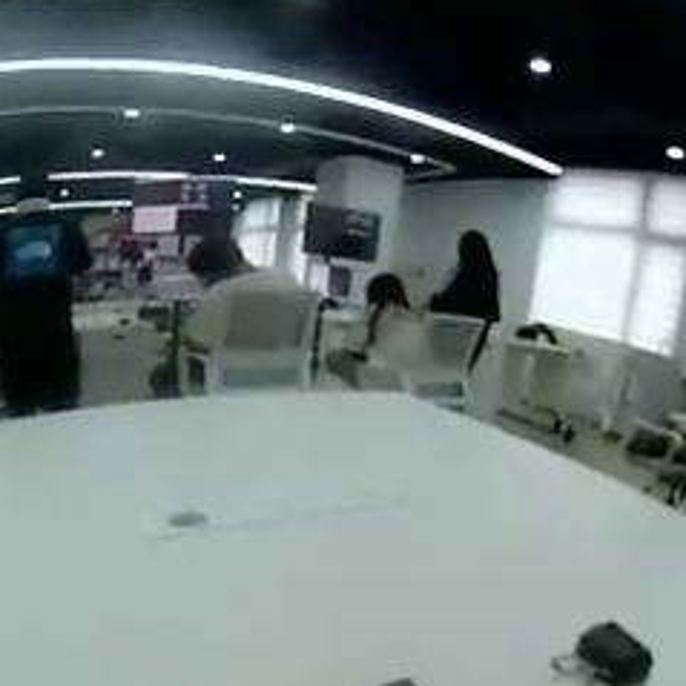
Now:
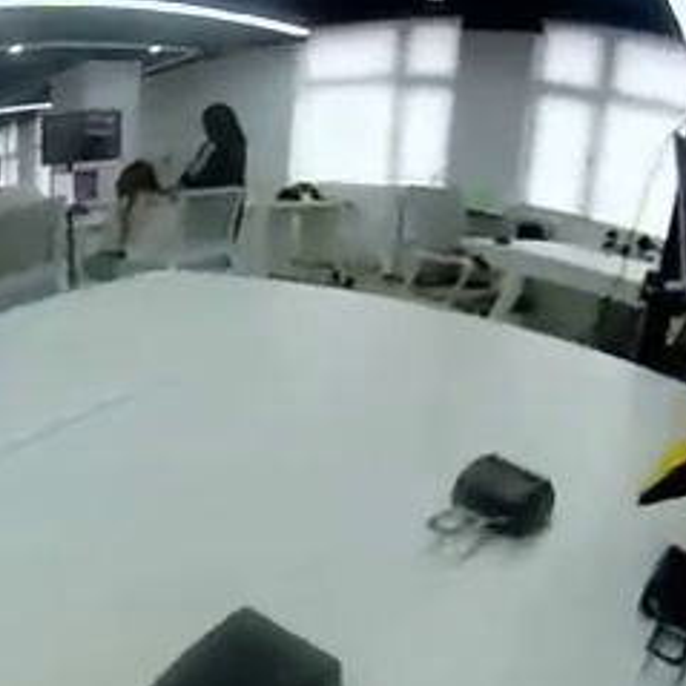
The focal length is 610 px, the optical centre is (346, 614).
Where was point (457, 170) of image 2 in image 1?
[684, 337]
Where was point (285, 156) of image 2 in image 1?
[528, 294]
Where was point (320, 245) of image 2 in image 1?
[548, 391]
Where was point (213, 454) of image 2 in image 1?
[411, 573]
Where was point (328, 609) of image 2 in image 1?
out of view
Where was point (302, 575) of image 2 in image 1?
[451, 674]
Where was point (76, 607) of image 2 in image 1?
[291, 649]
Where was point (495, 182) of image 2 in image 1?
out of view
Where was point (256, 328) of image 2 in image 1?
[468, 474]
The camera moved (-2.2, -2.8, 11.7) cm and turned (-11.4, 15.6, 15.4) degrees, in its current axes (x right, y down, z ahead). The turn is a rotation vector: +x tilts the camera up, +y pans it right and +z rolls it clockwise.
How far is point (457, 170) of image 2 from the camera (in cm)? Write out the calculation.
In image 1: (684, 337)
Lens distortion: too large to triangulate
Depth by eye ≈ 388.5 cm
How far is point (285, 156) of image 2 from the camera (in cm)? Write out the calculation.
In image 1: (528, 294)
Lens distortion: too large to triangulate
Depth by eye ≈ 428.6 cm
